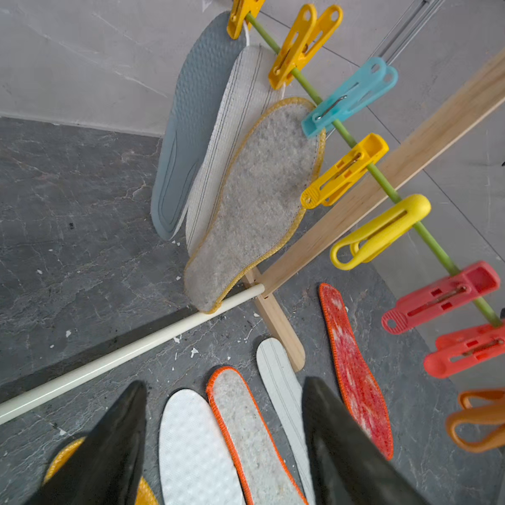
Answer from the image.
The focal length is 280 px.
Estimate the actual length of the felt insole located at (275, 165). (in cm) 20.4
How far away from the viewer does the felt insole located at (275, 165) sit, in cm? 20.8
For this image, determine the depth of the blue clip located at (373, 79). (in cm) 15.1
